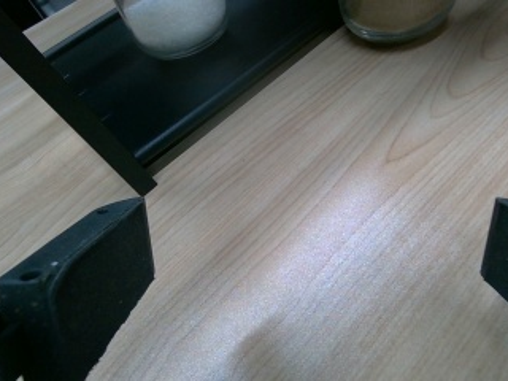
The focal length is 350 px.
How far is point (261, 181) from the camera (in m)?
0.15
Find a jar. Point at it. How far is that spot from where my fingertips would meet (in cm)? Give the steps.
Where the fingertips would meet: at (310, 213), depth: about 11.4 cm
Jar: at (175, 27), depth: about 20.0 cm
Ahead = object depth - fingertip depth = 20.0 - 11.4 = 8.6 cm
Right of the fingertips: about -7.1 cm
Down from the fingertips: about -10.3 cm
Straight-line distance = sqrt(ahead^2 + right^2 + down^2) = sqrt(8.6^2 + (-7.1)^2 + (-10.3)^2) = 15.2 cm
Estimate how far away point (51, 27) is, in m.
0.38
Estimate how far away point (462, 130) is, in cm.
14.1
